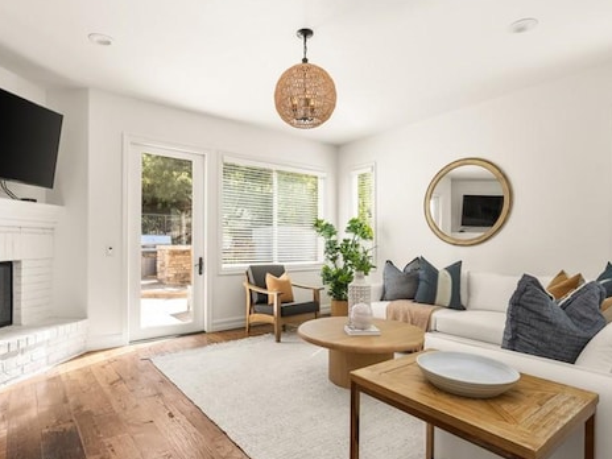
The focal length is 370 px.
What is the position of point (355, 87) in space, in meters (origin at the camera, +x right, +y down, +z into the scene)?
(0.49, -1.43, 3.81)

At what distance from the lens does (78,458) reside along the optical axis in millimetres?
1853

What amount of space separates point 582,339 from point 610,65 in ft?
9.93

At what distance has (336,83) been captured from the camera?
371cm

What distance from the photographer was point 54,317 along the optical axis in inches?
144

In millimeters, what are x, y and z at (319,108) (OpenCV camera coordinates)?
(92, -838, 2615)

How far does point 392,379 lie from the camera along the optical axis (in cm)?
136

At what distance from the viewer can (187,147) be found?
4.42 m

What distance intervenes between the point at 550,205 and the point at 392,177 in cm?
196

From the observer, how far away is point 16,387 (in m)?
2.76

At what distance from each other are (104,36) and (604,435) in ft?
12.0

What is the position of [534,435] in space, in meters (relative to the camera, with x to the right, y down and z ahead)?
(0.61, 0.55, 0.99)

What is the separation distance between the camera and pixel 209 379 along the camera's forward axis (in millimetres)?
2969

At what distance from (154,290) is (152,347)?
681mm

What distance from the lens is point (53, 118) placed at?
3.43 m

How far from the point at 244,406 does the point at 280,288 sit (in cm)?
185

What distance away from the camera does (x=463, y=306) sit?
12.6 feet

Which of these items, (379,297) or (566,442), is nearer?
(566,442)

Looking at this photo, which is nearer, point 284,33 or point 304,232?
point 284,33

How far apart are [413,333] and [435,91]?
8.40ft

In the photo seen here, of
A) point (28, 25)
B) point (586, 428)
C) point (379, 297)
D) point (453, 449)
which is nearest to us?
point (586, 428)

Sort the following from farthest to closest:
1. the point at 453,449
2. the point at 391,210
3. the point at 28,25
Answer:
1. the point at 391,210
2. the point at 28,25
3. the point at 453,449

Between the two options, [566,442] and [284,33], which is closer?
[566,442]
